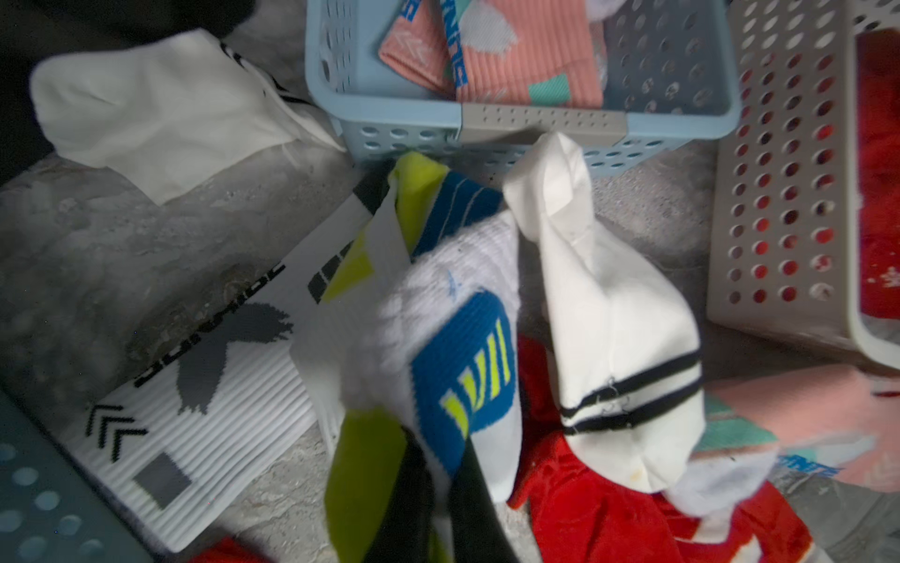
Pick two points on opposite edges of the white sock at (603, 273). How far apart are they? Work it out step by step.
True size ≈ 15.3 cm
Endpoints: (569, 138), (658, 490)
Size in the image = √((658 - 569)² + (490 - 138)²) = 363 px
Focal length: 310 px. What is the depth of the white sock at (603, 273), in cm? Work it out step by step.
Distance = focal length · true size / size in the image = 310 · 15.3 / 363 = 13.1 cm
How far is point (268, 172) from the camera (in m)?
0.20
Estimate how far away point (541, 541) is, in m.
0.19
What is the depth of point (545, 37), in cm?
17.8
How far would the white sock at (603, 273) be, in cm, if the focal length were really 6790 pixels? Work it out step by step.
Distance = focal length · true size / size in the image = 6790 · 15.3 / 363 = 286.2 cm
